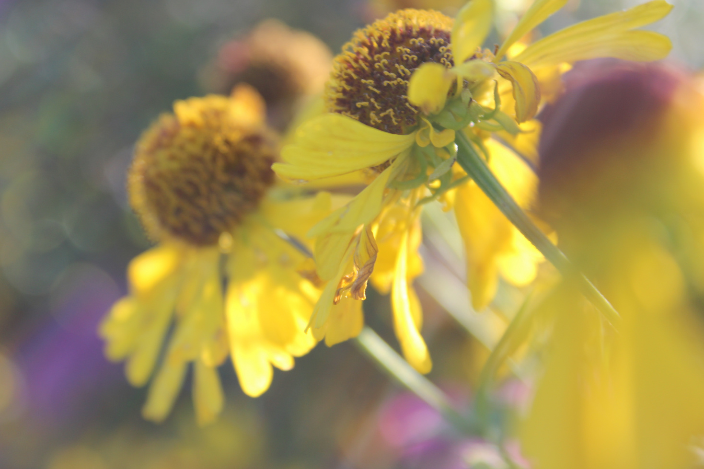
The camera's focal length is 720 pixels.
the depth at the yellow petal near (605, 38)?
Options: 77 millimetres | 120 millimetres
77 millimetres
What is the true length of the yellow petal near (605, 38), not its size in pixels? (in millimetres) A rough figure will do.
17 millimetres
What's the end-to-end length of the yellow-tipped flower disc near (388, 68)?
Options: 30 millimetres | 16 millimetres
16 millimetres
